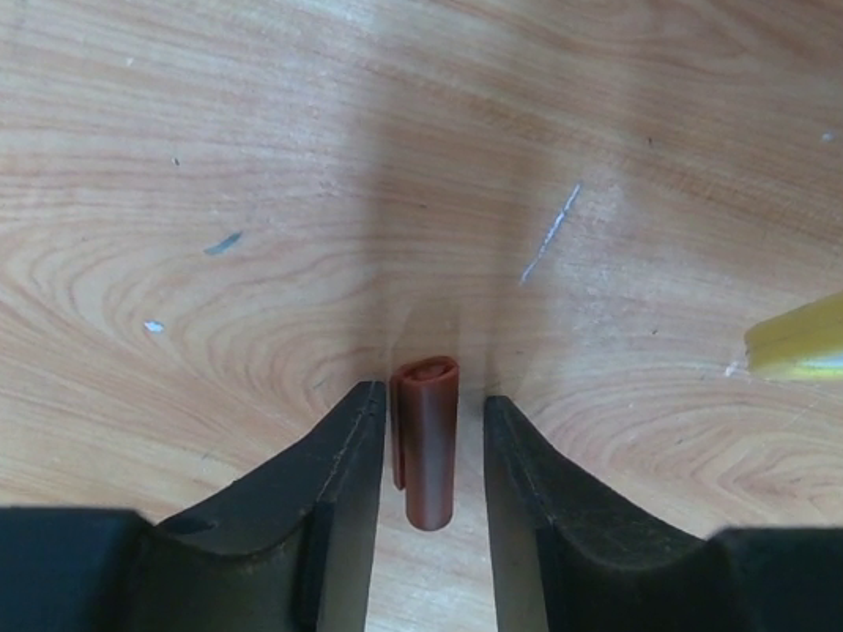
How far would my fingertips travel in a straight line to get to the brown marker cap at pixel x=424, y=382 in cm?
1.4 centimeters.
